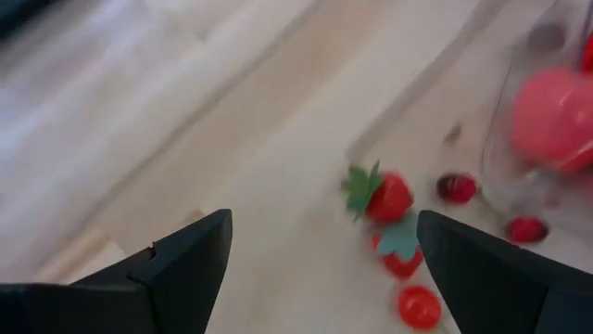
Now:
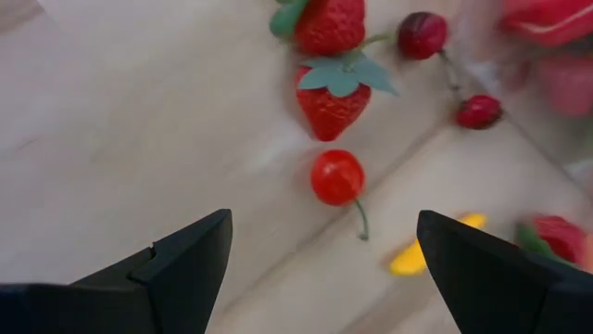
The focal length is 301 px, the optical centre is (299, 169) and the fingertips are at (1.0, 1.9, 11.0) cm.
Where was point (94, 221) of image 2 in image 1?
out of view
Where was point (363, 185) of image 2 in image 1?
[441, 312]
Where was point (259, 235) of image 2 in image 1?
out of view
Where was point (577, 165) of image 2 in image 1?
out of view
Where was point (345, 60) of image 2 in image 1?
[403, 224]
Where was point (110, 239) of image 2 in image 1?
out of view
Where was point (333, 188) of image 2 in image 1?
[416, 316]
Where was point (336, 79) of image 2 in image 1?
[401, 242]
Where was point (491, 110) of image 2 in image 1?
[537, 225]
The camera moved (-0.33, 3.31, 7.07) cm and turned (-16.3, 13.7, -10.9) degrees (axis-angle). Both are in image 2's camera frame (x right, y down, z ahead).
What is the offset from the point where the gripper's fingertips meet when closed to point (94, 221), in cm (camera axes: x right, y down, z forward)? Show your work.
Match in image 1: out of view, so can't triangulate
Depth ~ 12.6 cm
Right of the camera = (x - centre x) * depth / focal length = (94 - 299) * 12.6 / 301 = -8.6 cm
Down from the camera = (y - centre y) * depth / focal length = (221 - 169) * 12.6 / 301 = 2.2 cm
From the fingertips = (right, down, depth) - fingertips = (-8.6, 2.2, 12.6) - (1.0, 1.9, 11.0) = (-9.6, 0.3, 1.6) cm
Between the fingers? no
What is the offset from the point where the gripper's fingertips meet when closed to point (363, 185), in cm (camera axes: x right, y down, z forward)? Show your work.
Match in image 1: (441, 312)
Lens distortion: small
Without the rotation = (441, 312) rotated by (16.3, -13.7, 10.9) degrees = (335, 225)
Disparity in y = 225 - 185 = 40 px
Pixels from centre = 225 - 169 = 56 px
Depth = (focal length * move down - pixels from centre * move ahead) / disparity = (301 * 3.31 - 56 * 7.07) / 40 = (996.31 - 395.92) / 40 = 600.39 / 40 = 15.0 cm
Right of the camera = (x - centre x) * depth / focal length = (363 - 299) * 15.0 / 301 = 3.2 cm
Down from the camera = (y - centre y) * depth / focal length = (185 - 169) * 15.0 / 301 = 0.8 cm
From the fingertips = (right, down, depth) - fingertips = (3.2, 0.8, 15.0) - (1.0, 1.9, 11.0) = (2.2, -1.1, 4.0) cm
Between the fingers? no
